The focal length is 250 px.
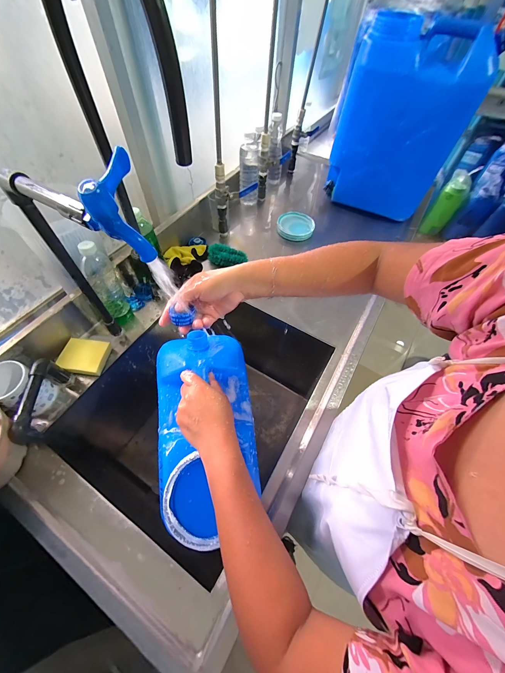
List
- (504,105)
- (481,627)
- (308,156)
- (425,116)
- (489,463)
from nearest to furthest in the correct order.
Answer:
(481,627)
(489,463)
(425,116)
(308,156)
(504,105)

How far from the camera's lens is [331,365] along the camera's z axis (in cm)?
59.6

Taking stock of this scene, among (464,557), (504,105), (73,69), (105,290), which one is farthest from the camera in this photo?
(504,105)

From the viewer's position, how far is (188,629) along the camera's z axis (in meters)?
0.347

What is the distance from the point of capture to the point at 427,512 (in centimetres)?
19.0

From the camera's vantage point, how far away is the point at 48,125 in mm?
492

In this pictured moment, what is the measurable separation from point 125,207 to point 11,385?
15.43 inches

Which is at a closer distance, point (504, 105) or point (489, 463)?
point (489, 463)

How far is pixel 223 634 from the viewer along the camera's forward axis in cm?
34.9

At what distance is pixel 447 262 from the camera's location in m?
0.278

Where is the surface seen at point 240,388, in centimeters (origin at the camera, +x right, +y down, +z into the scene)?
(-2.6, 10.0, 46.5)

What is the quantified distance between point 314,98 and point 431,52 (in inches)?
29.70

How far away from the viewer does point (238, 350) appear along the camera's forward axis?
1.581 ft

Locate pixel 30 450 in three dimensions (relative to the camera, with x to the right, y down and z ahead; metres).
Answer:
(-0.438, 0.226, 0.466)

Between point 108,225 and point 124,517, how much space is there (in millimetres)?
463

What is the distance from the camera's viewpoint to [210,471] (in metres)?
0.321

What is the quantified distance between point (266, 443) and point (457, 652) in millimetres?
716

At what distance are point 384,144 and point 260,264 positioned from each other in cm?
69.5

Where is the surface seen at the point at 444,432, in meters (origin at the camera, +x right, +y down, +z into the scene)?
(0.148, 0.076, 0.198)

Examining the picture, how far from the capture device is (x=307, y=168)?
1.160 meters

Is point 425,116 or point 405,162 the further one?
point 405,162

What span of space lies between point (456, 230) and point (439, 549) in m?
2.839

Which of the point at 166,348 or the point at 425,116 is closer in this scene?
the point at 166,348
